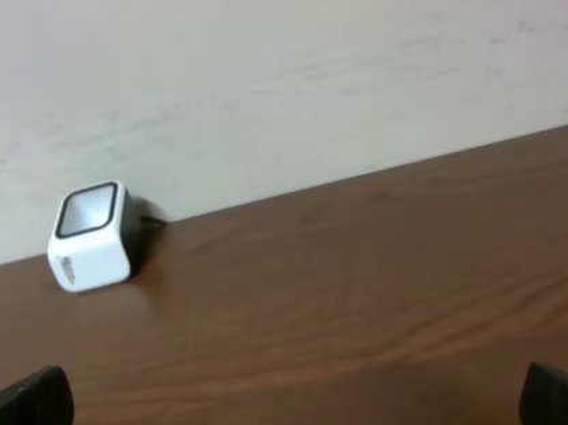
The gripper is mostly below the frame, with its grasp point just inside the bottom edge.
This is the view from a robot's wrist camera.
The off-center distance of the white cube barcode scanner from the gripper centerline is 8.6 in left.
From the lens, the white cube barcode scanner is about 19.0 in away.
